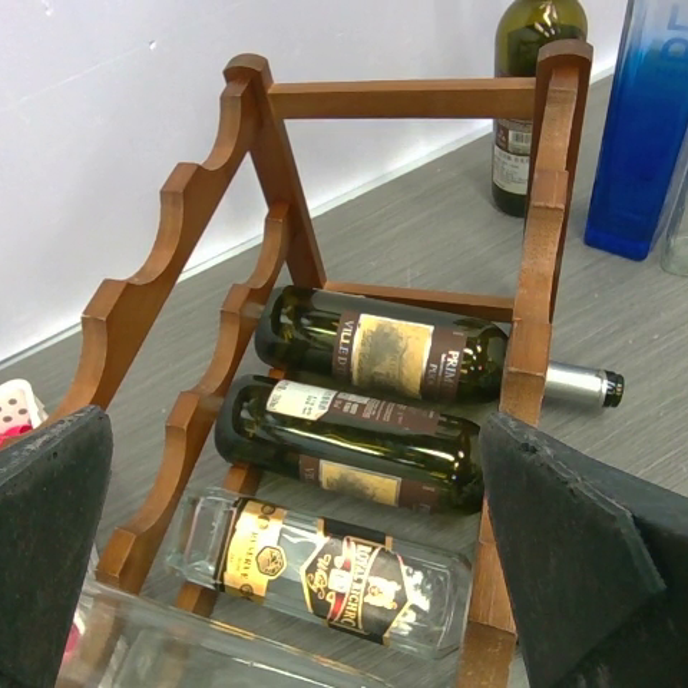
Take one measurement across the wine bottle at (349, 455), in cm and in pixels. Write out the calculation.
Real size ≈ 7.0 cm
Edges: (342, 492), (362, 397)
Size in pixels = √((362 - 342)² + (492 - 397)²) = 97 px
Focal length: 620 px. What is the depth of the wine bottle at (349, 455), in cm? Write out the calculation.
Depth = focal length · real size / size in pixels = 620 · 7.0 / 97 = 44.7 cm
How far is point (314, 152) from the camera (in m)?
0.690
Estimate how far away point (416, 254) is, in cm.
64.2
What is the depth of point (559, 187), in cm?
29.1
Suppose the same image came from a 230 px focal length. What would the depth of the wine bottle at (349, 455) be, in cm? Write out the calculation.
Depth = focal length · real size / size in pixels = 230 · 7.0 / 97 = 16.6 cm
